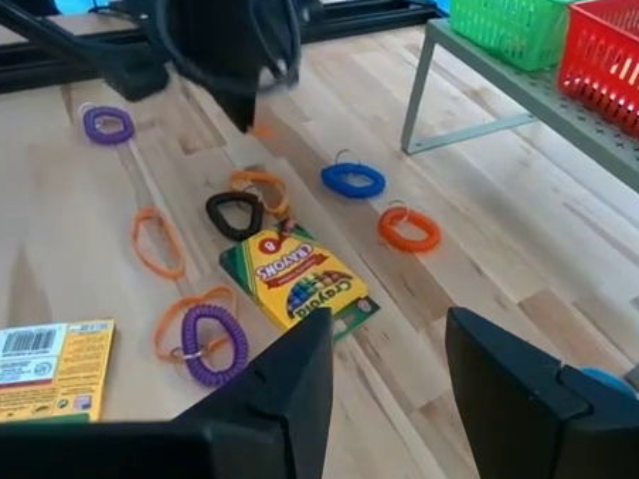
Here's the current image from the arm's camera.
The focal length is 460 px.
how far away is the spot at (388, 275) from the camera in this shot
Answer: 37.3 centimetres
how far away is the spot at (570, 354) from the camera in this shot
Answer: 32.7 centimetres
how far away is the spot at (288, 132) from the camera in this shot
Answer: 50.1 centimetres
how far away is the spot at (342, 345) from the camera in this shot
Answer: 32.9 centimetres
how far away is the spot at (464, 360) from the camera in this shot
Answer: 9.0 centimetres
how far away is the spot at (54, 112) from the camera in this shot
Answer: 50.0 centimetres
